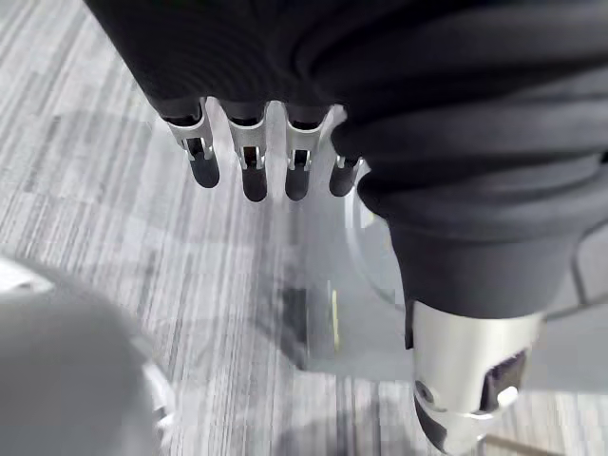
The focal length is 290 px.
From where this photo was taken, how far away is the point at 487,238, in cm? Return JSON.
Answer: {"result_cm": 7.5}
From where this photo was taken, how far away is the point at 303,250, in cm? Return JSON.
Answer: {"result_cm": 69.4}
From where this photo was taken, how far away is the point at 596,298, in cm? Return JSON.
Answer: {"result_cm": 18.0}
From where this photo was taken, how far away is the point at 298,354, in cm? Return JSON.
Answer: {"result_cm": 60.4}
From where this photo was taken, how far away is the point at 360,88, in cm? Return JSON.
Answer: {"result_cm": 6.4}
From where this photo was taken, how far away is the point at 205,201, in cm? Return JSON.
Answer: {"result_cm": 64.1}
